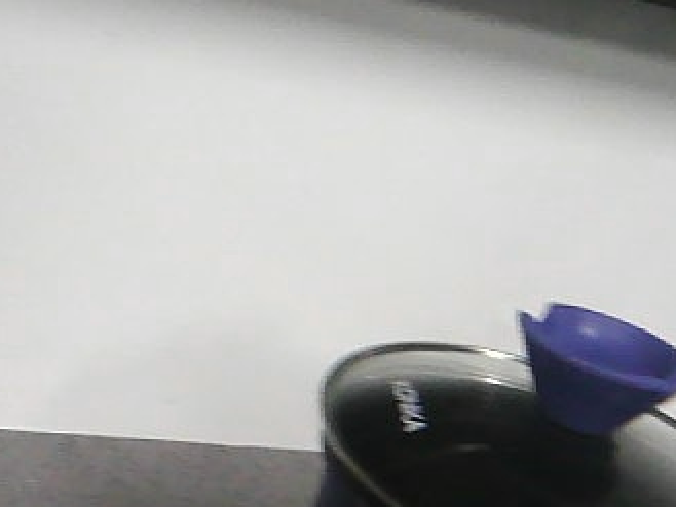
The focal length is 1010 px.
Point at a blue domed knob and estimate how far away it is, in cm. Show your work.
Location: (601, 370)
Edge pixels: (528, 351), (666, 397)
Apparent size = sqrt((666 - 528)^2 + (397 - 351)^2) = 145 px
Physical size: about 4.3 cm
Depth = focal length * physical size / apparent size = 1010 * 4.3 / 145 = 30.0 cm
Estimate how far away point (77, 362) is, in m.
0.567
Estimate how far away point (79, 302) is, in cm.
55.2
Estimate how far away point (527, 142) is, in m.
0.579
